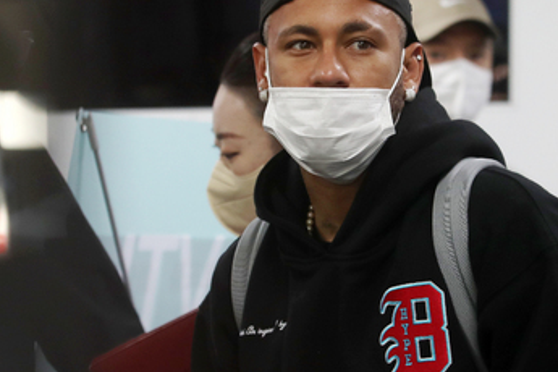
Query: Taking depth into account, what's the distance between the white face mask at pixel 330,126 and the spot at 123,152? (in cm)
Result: 93 cm
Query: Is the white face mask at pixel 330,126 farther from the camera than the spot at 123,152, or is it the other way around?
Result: The spot at 123,152
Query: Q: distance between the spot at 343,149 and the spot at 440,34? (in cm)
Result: 90 cm
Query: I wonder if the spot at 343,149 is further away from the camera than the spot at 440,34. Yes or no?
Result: No
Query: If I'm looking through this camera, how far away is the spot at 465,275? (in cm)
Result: 151 cm
